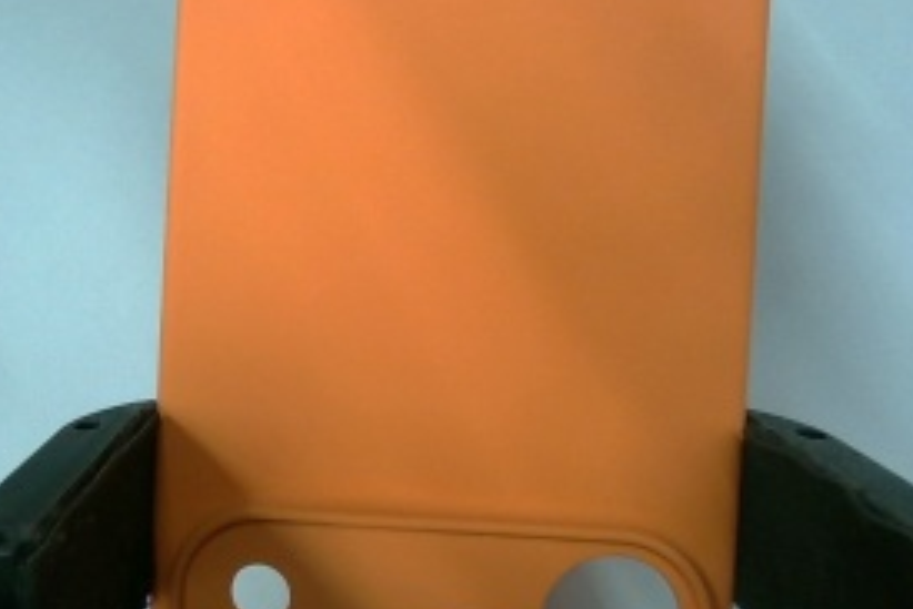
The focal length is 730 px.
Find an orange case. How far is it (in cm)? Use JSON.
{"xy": [464, 198], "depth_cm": 7.9}
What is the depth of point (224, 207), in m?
0.08
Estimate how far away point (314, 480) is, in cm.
7.8
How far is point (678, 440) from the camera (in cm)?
7.5
